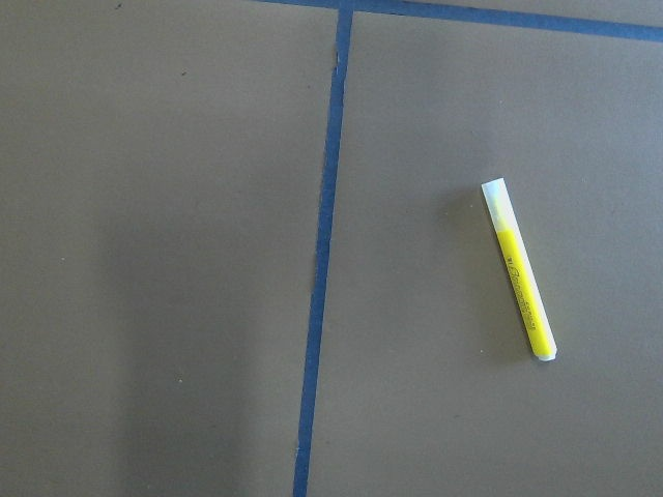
Input: How far off is the surface at (575, 77) from whoever took this picture? (Unit: centimeters) Digits only.
Output: 34
Input: Give the depth of the yellow pen @ (518, 270) relative to the camera. (Unit: centimeters) Digits only.
Output: 33
Input: What's the range from the camera to the surface at (367, 21)? (Unit: centimeters) Digits only.
Output: 34
Input: what is distance of the surface at (107, 339) to the camera
(Unit: centimeters) Digits only.
Output: 34
Input: Say whether the surface at (64, 34) is located less than 80 centimeters from the camera that shot this.
Output: yes
Input: What's the range from the camera to the surface at (175, 401)? (Unit: centimeters) Digits only.
Output: 34
